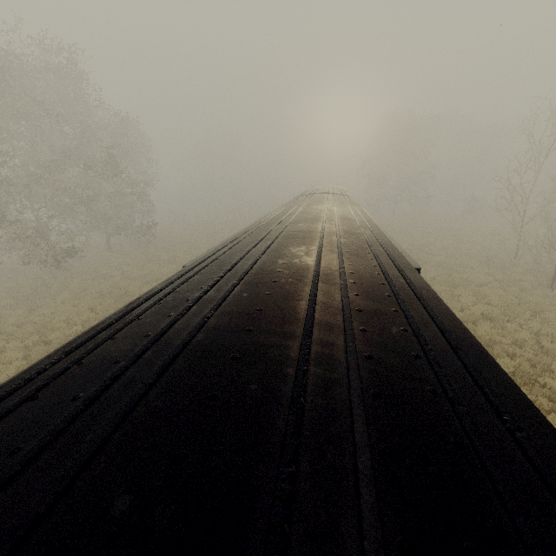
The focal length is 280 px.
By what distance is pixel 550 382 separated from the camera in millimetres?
8359

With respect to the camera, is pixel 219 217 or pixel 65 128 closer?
pixel 65 128

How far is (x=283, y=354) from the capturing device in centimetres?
178

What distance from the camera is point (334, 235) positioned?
525 centimetres

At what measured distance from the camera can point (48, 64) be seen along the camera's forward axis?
743 inches

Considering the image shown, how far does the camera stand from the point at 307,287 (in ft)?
9.26

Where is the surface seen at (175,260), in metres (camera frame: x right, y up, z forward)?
(-9.01, 1.57, 24.53)

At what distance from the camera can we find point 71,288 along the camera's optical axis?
18.6 meters

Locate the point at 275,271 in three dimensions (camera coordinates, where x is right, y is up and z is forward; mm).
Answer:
(-26, 77, 3295)

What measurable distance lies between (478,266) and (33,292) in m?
30.0

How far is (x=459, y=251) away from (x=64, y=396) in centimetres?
2634

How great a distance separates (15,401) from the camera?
5.46 ft

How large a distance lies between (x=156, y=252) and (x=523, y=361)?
27297 millimetres

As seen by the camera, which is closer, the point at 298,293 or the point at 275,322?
the point at 275,322

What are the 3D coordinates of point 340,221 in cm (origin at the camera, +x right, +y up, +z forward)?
(156, 143, 698)

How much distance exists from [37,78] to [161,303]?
24876 millimetres

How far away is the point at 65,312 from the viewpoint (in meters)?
15.5

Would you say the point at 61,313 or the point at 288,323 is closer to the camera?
the point at 288,323

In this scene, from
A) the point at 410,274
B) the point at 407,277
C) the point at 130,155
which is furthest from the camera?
the point at 130,155

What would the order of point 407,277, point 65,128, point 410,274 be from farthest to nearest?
1. point 65,128
2. point 410,274
3. point 407,277

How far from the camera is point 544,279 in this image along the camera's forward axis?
15719mm
